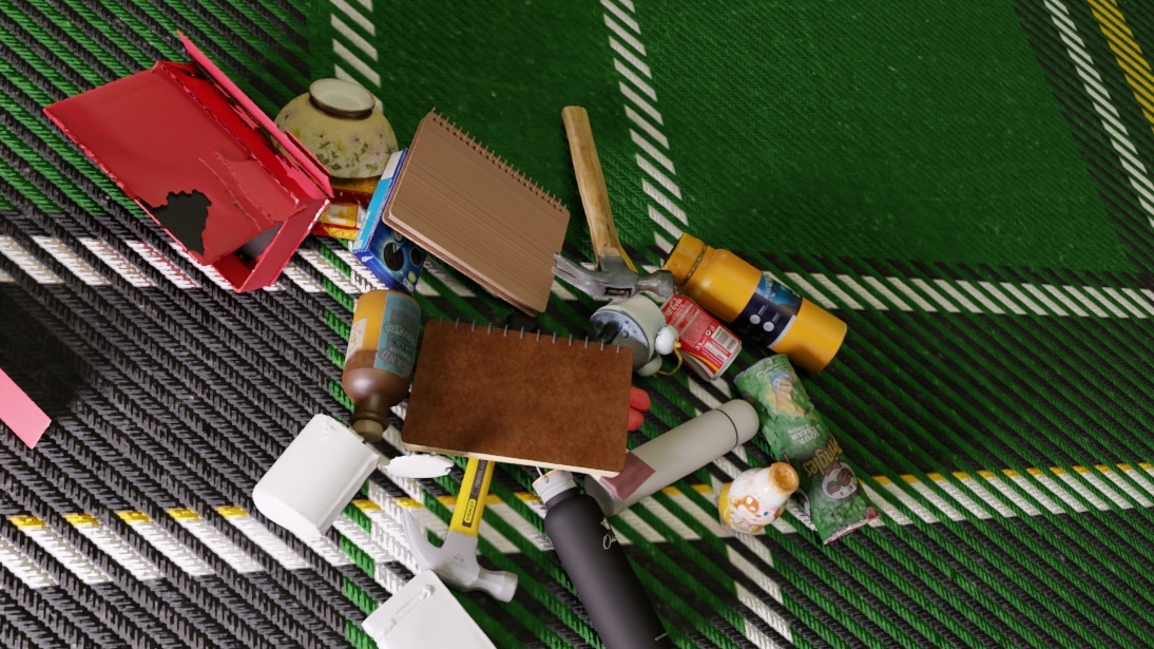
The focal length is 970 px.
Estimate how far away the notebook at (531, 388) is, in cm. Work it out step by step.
Opposite edges: (412, 382), (629, 413)
Physical size ≈ 23.1 cm
Size in pixels = √((629 − 412)² + (413 − 382)²) = 219 px
Distance = focal length × physical size ÷ size in pixels = 970 × 23.1 ÷ 219 = 102.3 cm
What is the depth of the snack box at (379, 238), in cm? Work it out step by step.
Opposite edges: (404, 150), (361, 262)
Physical size ≈ 13.2 cm
Size in pixels = √((404 − 361)² + (262 − 150)²) = 120 px
Distance = focal length × physical size ÷ size in pixels = 970 × 13.2 ÷ 120 = 106.7 cm
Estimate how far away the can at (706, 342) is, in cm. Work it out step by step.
Opposite edges: (662, 306), (729, 365)
Physical size ≈ 10.7 cm
Size in pixels = √((729 − 662)² + (365 − 306)²) = 89 px
Distance = focal length × physical size ÷ size in pixels = 970 × 10.7 ÷ 89 = 116.6 cm
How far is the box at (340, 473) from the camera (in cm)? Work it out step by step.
Opposite edges: (288, 530), (439, 455)
Physical size ≈ 15.8 cm
Size in pixels = √((439 − 288)² + (530 − 455)²) = 169 px
Distance = focal length × physical size ÷ size in pixels = 970 × 15.8 ÷ 169 = 90.7 cm
